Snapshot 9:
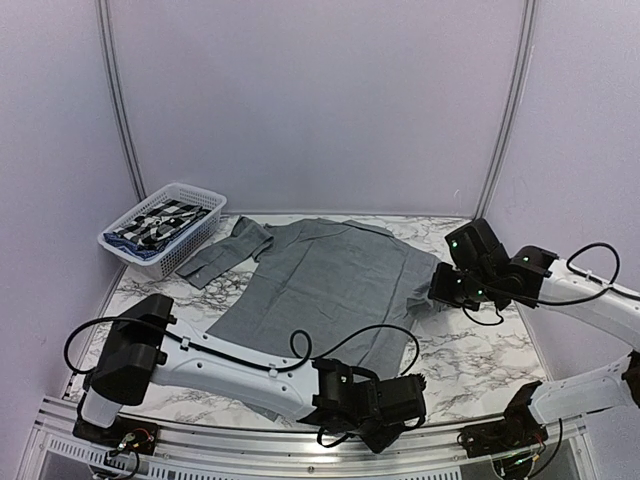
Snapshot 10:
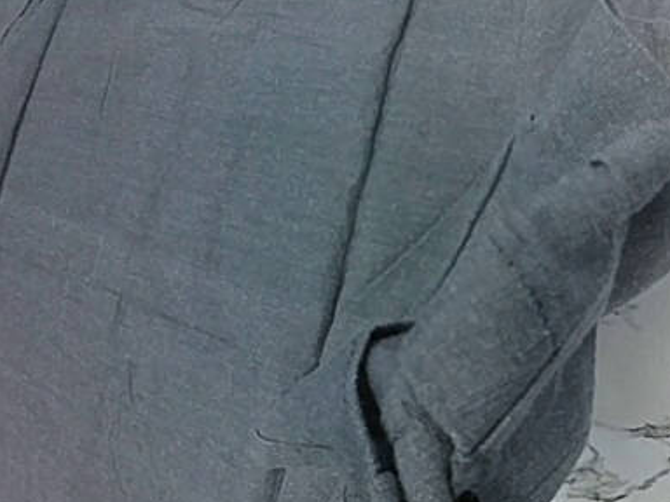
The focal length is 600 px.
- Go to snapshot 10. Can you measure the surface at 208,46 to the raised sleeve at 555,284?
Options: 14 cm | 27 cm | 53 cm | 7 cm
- 27 cm
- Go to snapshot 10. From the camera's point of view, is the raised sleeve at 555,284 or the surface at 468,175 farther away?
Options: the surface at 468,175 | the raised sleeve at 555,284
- the surface at 468,175
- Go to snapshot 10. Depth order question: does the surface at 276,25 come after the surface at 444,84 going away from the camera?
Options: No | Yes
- Yes
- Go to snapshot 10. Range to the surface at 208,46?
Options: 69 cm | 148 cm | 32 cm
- 32 cm
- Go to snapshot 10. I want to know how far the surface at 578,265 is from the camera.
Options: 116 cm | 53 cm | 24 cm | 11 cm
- 11 cm
